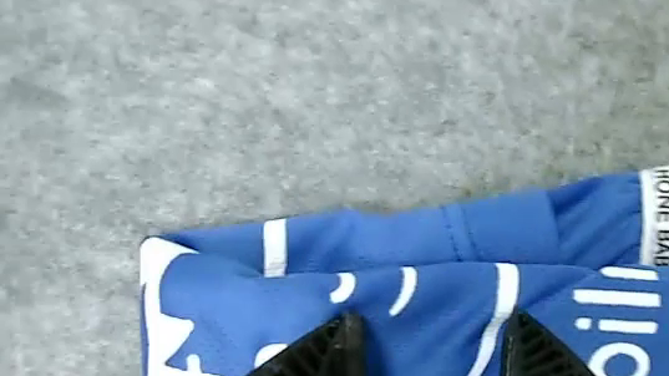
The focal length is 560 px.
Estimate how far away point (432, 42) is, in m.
0.144
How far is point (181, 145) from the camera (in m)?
0.139
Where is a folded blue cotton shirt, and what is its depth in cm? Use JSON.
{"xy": [597, 355], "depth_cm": 12.8}
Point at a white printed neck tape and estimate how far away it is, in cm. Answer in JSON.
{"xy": [665, 212], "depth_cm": 13.3}
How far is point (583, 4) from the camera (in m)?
0.146
